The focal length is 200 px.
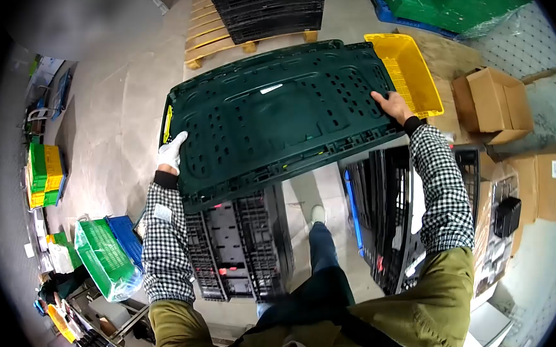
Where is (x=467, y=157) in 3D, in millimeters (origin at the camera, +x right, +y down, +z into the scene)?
(791, -71, 536)

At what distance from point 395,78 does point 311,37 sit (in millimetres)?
703

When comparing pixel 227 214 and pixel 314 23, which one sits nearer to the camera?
pixel 227 214

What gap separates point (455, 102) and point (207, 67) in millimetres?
2045

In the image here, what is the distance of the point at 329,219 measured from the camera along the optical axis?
50.33 inches

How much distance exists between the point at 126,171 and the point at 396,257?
6.710 ft

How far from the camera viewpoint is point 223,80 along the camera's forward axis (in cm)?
53.0

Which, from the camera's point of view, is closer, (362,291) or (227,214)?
(227,214)

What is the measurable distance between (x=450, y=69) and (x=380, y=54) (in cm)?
67.8

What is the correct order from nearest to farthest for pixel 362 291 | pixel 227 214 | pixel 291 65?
pixel 291 65
pixel 227 214
pixel 362 291

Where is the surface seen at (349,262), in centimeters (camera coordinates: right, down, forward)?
(52.3, 66.4, 128.9)

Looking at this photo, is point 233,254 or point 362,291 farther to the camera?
point 362,291

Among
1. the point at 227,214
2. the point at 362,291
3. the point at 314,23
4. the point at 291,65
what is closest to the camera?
the point at 291,65

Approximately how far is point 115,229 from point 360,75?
198.0 cm

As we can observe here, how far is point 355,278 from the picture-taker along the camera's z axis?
4.214 feet

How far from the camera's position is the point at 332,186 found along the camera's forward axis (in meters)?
1.257

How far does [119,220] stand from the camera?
1.338 metres

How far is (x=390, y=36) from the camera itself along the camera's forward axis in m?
0.879

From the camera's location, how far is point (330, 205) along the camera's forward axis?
49.95 inches

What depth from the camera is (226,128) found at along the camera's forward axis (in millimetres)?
450

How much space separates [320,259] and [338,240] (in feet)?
2.092

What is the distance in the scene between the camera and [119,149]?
1468 mm

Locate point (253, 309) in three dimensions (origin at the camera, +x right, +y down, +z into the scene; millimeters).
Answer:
(-187, 965, 1154)
